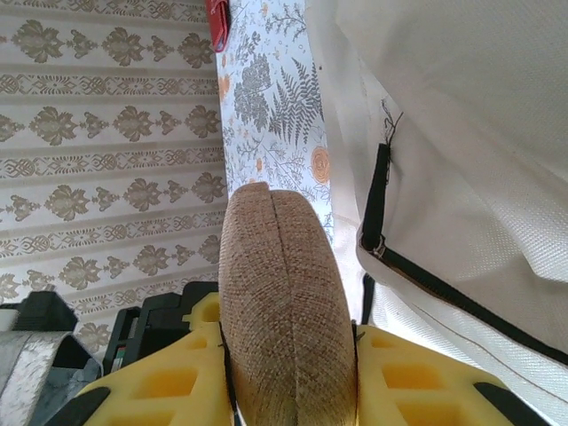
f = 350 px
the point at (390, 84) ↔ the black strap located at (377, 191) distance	52 millimetres
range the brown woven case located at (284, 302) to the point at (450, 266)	104 millimetres
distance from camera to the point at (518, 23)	111 millimetres
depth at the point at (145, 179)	702 millimetres
